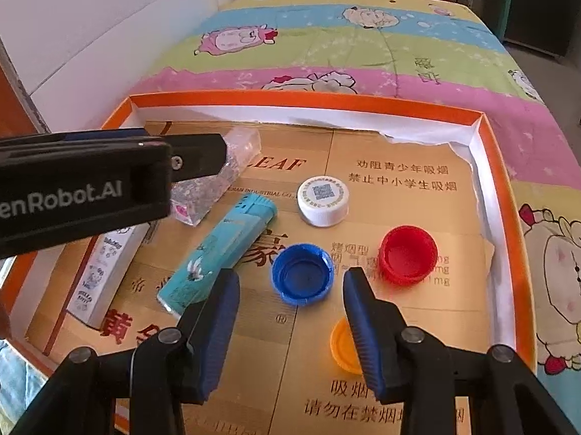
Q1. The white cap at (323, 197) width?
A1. 2.8 cm

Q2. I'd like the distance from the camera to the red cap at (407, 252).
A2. 15.6 cm

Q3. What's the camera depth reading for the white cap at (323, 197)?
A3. 17.3 cm

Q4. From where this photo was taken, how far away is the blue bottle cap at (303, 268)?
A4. 15.6 cm

